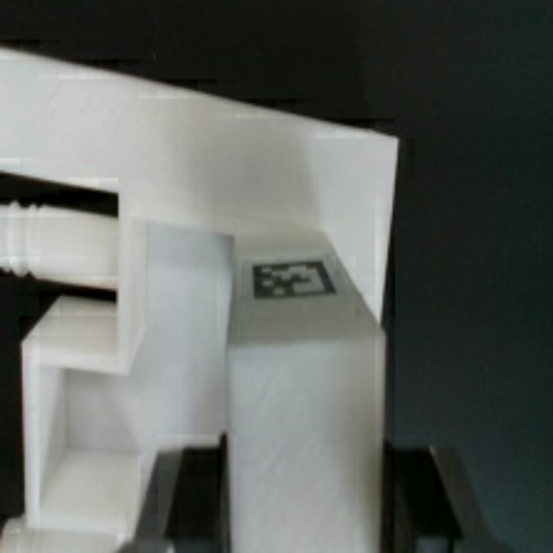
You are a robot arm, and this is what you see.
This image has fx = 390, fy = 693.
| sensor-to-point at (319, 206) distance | 13.6 centimeters |
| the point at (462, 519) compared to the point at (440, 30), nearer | the point at (462, 519) |
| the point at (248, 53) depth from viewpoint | 15.3 centimeters |
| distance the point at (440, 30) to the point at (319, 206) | 7.1 centimeters |
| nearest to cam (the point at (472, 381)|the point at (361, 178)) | the point at (361, 178) |
